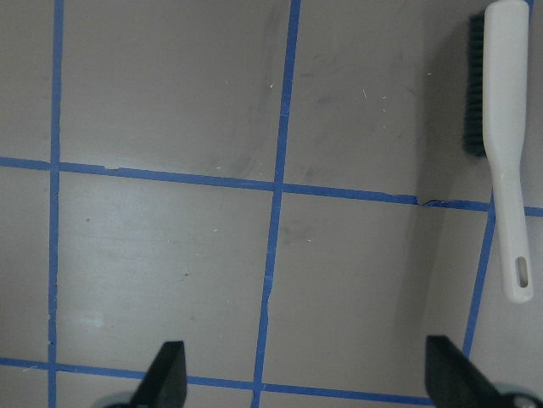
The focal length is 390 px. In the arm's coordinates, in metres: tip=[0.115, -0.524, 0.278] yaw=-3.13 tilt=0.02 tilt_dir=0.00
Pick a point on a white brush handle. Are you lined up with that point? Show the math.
White brush handle: at (506, 16)
Going straight down, the gripper lands at: (288, 233)
Gap right in the picture ~ 0.198 m
Gap up in the picture ~ 0.206 m
Picture right, in the arm's axes = (cos(yaw), sin(yaw)) = (cos(-3.13), sin(-3.13)) = (-1.000, -0.012)
Picture up, in the arm's axes = (-sin(yaw), cos(yaw)) = (0.012, -1.000)
Move = gap right * picture right + gap up * picture up = 0.198 * (-1.000, -0.012) + 0.206 * (0.012, -1.000) = (-0.196, -0.208) m
Goal = tip + move = (0.115, -0.524) + (-0.196, -0.208) = (-0.081, -0.732) m
Distance to move = sqrt((-0.196)**2 + (-0.208)**2) = 0.286 m
Lined up (within 0.02 m)? 0.286 >= 0.02, so no
